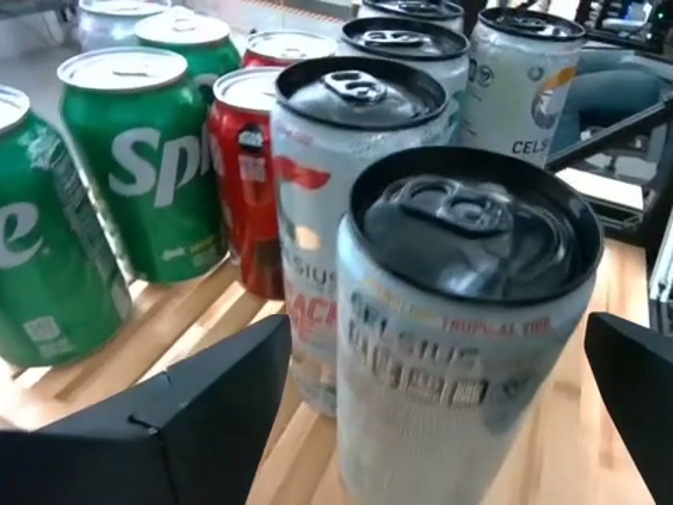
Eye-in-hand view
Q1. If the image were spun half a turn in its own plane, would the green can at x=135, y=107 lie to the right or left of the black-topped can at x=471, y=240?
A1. right

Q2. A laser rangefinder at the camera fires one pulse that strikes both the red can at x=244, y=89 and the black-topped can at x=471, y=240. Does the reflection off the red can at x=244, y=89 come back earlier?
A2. no

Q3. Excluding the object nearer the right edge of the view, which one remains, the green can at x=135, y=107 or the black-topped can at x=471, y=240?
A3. the green can

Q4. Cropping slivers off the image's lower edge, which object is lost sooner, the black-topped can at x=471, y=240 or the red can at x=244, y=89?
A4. the black-topped can

